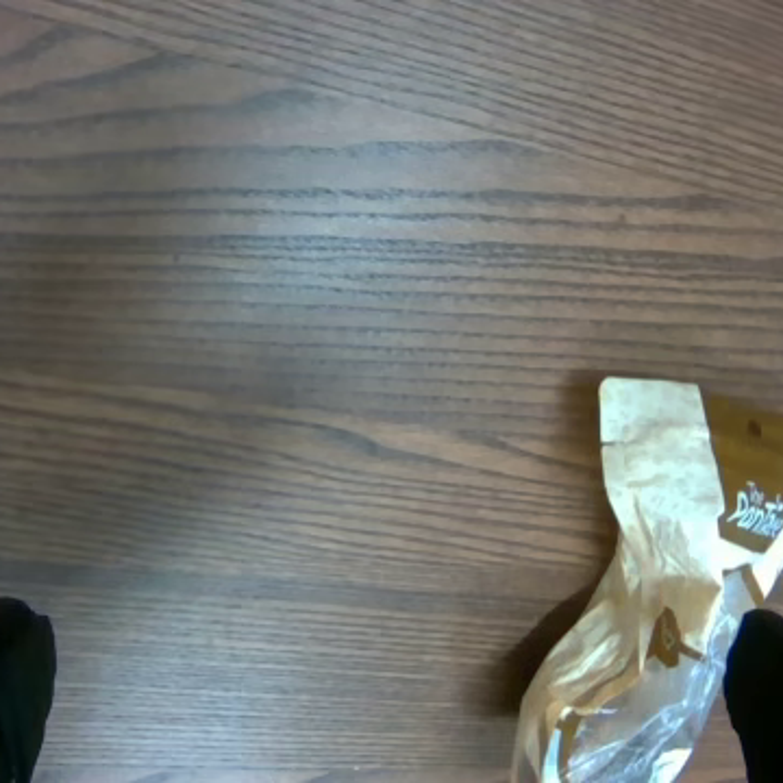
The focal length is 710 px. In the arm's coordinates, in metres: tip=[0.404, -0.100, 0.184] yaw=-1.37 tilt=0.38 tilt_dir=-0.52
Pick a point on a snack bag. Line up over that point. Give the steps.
Snack bag: at (675, 568)
Where the gripper would land: (255, 397)
Gap right in the picture ~ 0.160 m
Gap up in the picture ~ -0.067 m
Picture right, in the arm's axes = (cos(yaw), sin(yaw)) = (cos(-1.37), sin(-1.37)) = (0.199, -0.980)
Picture up, in the arm's axes = (-sin(yaw), cos(yaw)) = (0.980, 0.199)
Move = gap right * picture right + gap up * picture up = 0.160 * (0.199, -0.980) + (-0.067) * (0.980, 0.199) = (-0.034, -0.170) m
Target = tip + move = (0.404, -0.100) + (-0.034, -0.170) = (0.370, -0.270) m
Length of the move = sqrt((-0.034)**2 + (-0.170)**2) = 0.173 m
Lined up before the move (within 0.02 m)? 0.173 >= 0.02, so no
